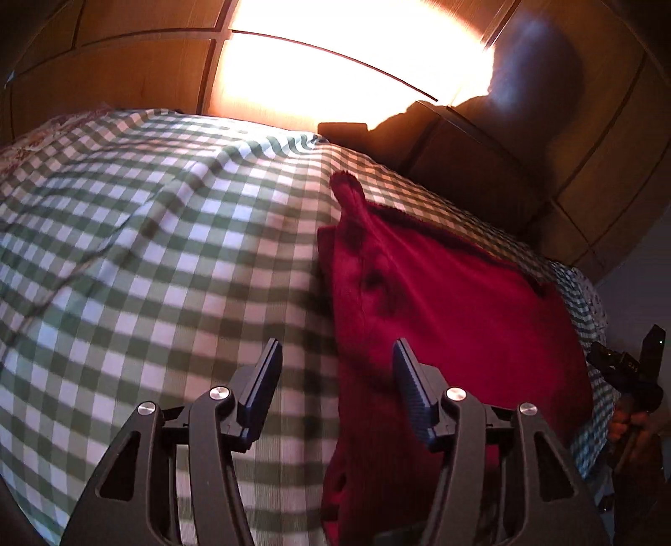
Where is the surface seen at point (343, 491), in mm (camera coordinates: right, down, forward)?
(5, 108, 100)

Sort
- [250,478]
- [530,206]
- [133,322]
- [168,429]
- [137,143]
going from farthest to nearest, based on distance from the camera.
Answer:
[530,206] → [137,143] → [133,322] → [250,478] → [168,429]

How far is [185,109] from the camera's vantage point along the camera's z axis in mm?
321

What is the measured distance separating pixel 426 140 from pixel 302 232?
339mm

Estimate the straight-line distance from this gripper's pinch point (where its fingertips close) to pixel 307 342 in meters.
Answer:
0.037

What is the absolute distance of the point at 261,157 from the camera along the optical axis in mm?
255

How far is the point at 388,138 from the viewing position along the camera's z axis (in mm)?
399

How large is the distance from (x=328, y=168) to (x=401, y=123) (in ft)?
0.648

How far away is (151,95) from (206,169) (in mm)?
318

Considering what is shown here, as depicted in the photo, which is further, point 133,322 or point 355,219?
point 355,219

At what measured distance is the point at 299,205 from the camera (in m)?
0.232

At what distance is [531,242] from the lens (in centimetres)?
58.1

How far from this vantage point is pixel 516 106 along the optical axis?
305mm

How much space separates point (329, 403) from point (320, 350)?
3.6 centimetres

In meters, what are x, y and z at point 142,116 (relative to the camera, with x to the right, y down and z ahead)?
(-0.289, -0.249, 0.246)

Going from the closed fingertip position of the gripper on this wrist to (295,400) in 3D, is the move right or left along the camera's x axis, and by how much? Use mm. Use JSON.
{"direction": "left", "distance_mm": 22}

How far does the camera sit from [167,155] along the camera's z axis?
0.684 ft

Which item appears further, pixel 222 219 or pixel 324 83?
pixel 324 83

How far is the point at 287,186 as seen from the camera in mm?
241

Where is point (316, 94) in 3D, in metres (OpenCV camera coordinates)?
(-0.029, -0.301, 0.337)

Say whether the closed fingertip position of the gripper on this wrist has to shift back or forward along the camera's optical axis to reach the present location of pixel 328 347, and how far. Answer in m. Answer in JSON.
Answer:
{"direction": "forward", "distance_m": 0.041}

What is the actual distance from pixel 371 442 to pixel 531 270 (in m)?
0.506

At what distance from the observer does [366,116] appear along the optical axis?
14.53 inches

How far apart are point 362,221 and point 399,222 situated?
0.064 metres

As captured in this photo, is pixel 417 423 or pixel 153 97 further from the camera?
pixel 153 97

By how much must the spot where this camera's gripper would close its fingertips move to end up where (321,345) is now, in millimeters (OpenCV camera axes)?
(-8, 8, 39)

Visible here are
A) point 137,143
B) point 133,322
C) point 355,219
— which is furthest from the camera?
point 137,143
